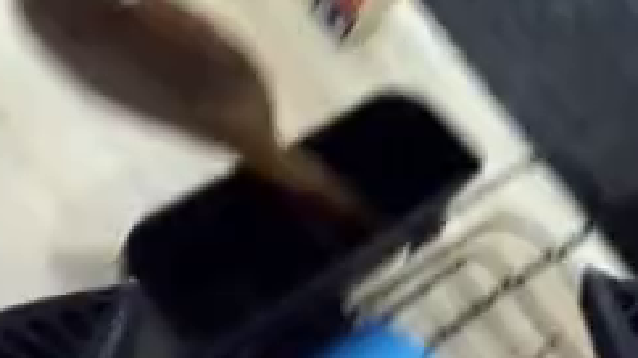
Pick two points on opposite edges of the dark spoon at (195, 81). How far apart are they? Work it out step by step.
Physical span: about 3.2 cm
Edge pixels: (173, 127), (220, 33)
Apparent span = sqrt((220 - 173)^2 + (127 - 33)^2) = 105 px
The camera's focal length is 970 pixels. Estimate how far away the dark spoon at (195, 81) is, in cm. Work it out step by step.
Distance = focal length * physical span / apparent span = 970 * 3.2 / 105 = 29.6 cm
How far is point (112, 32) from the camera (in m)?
0.269
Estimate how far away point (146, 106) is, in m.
0.285
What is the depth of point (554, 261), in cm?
54.4
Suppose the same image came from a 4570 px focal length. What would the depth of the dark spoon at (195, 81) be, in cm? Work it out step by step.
Distance = focal length * physical span / apparent span = 4570 * 3.2 / 105 = 139.3 cm
